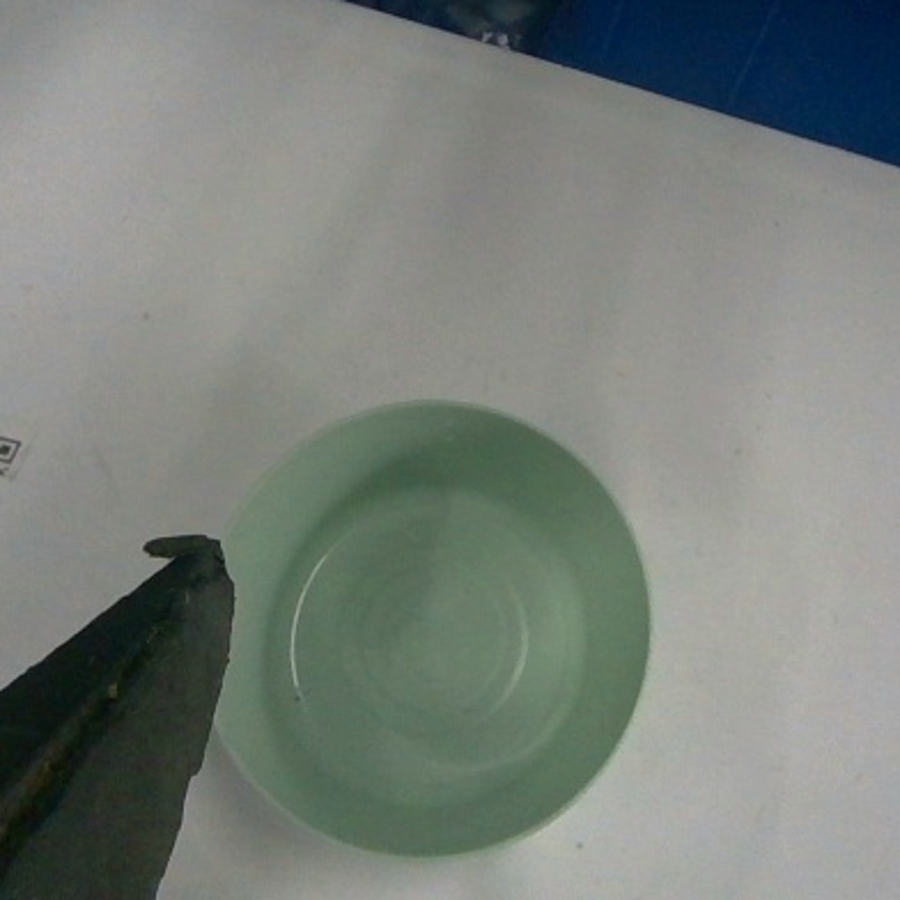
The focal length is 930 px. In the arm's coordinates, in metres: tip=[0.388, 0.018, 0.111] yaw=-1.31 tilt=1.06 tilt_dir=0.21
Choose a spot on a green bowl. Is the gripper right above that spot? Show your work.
Green bowl: pixel (439, 648)
Spot straight below the gripper: (498, 779)
Offset right in the picture ~ -0.019 m
Offset up in the picture ~ 0.037 m
Picture right, in the arm's axes = (cos(yaw), sin(yaw)) = (cos(-1.31), sin(-1.31)) = (0.258, -0.966)
Picture up, in the arm's axes = (-sin(yaw), cos(yaw)) = (0.966, 0.258)
Move = offset right * picture right + offset up * picture up = -0.019 * (0.258, -0.966) + 0.037 * (0.966, 0.258) = (0.031, 0.028) m
Goal = tip + move = (0.388, 0.018) + (0.031, 0.028) = (0.419, 0.046) m
Distance to move = sqrt(0.031**2 + 0.028**2) = 0.042 m
Lined up (within 0.02 m)? 0.042 >= 0.02, so no
